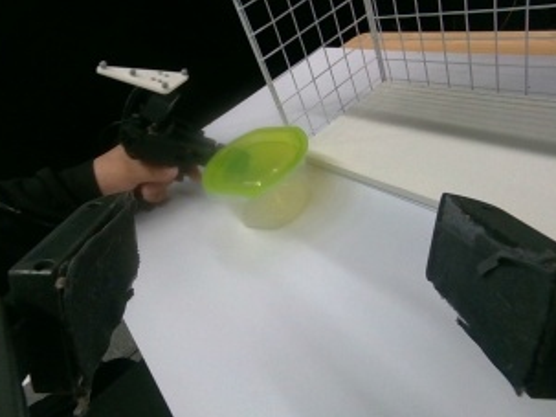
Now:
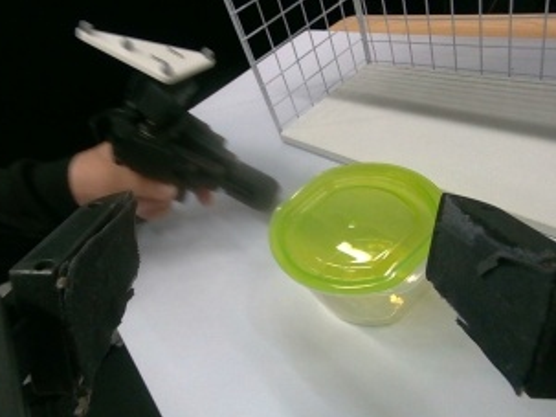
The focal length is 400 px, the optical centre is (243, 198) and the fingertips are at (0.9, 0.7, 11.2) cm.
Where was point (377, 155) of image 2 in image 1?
[391, 173]
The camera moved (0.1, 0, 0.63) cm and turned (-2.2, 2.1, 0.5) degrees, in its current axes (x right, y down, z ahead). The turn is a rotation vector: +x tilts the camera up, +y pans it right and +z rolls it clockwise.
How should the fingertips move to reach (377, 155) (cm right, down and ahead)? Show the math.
In image 1: (391, 173)
Lens distortion: small
Without the rotation = (391, 173) rotated by (2.2, -2.1, -0.5) degrees = (375, 157)
Parallax in x = 375 - 377 = -2 px, too small to triangulate
Estimated depth: about 35.1 cm
Right of the camera = (x - centre x) * depth / focal length = (377 - 243) * 35.1 / 400 = 11.8 cm
Down from the camera = (y - centre y) * depth / focal length = (155 - 198) * 35.1 / 400 = -3.8 cm
Offset = (right, down, depth) - fingertips = (11.8, -3.8, 35.1) - (0.9, 0.7, 11.2) = (10.9, -4.5, 23.9) cm
If I closed now, would that point be between the fingertips? no
